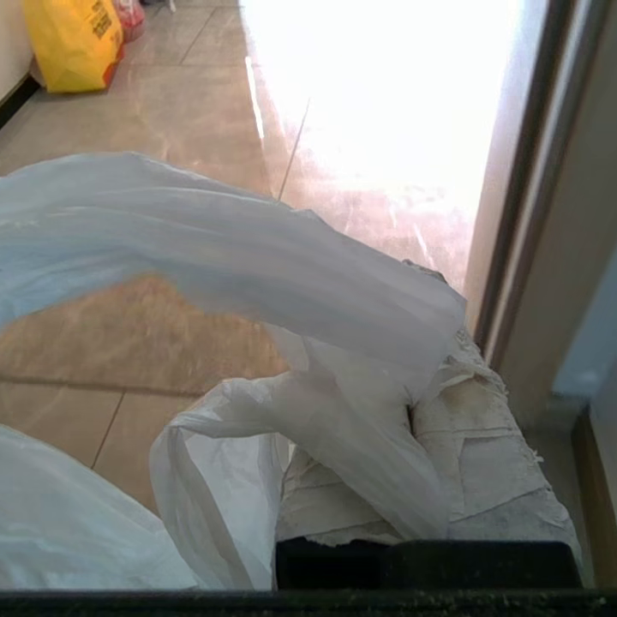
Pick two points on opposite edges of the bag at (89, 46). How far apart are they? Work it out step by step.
Physical span ≈ 23.0 cm
Endpoints: (32, 46), (122, 46)
Span in the image = 122 − 32 = 90 px
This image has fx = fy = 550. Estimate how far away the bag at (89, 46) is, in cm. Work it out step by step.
Depth = focal length × physical span / span in the image = 550 × 23.0 / 90 = 140.6 cm
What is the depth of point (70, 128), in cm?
139.8
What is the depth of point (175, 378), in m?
0.891
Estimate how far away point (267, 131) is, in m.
1.357
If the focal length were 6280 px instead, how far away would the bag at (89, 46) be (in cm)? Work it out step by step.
Depth = focal length × physical span / span in the image = 6280 × 23.0 / 90 = 1604.9 cm
